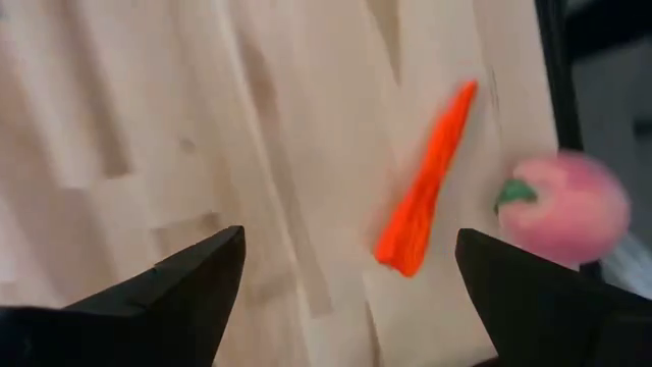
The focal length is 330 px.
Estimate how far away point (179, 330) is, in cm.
6.8
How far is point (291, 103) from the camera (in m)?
0.238
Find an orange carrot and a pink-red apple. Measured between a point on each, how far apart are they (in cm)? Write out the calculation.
Orange carrot: at (423, 194), depth ~ 24.8 cm
Pink-red apple: at (560, 204), depth ~ 22.1 cm
Gap across the image ~ 8.6 cm
Depth gap = 24.8 - 22.1 = 2.7 cm
Straight-line distance = sqrt(gap across the image**2 + depth gap**2) = sqrt(8.6**2 + 2.7**2) = 9.0 cm
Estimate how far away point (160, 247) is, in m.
0.231
